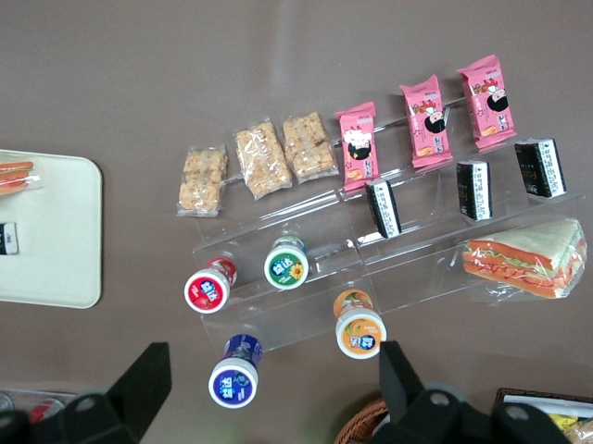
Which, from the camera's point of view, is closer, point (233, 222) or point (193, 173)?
point (193, 173)

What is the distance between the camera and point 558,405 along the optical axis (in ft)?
2.072

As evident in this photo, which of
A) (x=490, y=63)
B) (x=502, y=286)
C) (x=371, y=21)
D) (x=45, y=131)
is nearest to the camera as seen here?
(x=502, y=286)

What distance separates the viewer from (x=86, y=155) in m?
0.598

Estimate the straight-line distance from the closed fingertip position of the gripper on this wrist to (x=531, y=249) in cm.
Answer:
33.9

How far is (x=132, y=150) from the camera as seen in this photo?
1.952ft

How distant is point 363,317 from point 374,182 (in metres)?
0.177

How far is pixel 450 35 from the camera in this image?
1.824 ft

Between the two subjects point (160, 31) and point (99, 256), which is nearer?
point (160, 31)

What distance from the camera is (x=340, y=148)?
587 mm

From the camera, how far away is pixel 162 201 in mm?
608

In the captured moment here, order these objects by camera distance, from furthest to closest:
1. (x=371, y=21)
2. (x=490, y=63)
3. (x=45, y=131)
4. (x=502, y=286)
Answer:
(x=45, y=131)
(x=371, y=21)
(x=490, y=63)
(x=502, y=286)

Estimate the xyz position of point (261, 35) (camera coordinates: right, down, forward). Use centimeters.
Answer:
(-6.1, -29.7, 56.2)

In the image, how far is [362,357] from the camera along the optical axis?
0.398 m

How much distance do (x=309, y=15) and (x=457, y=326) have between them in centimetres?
58.2

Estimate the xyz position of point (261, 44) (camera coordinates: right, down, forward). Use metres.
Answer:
(-0.062, -0.283, 0.564)

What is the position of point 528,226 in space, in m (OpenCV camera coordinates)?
(0.289, 0.005, 0.448)

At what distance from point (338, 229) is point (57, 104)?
51.2 cm

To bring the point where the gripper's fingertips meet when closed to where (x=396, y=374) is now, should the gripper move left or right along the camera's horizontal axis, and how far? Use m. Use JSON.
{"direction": "right", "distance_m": 0.040}

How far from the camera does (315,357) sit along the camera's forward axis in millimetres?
646

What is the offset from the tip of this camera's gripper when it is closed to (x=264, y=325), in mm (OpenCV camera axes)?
(-53, 127, 470)

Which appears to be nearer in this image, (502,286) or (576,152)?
(502,286)

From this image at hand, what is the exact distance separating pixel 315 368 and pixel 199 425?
250 millimetres

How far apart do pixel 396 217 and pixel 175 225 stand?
1.217 feet

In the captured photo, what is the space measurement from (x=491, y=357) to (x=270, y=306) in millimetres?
411

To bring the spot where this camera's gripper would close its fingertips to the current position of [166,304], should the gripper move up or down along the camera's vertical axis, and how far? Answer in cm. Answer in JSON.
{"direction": "down", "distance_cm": 9.4}

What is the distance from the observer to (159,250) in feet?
2.038
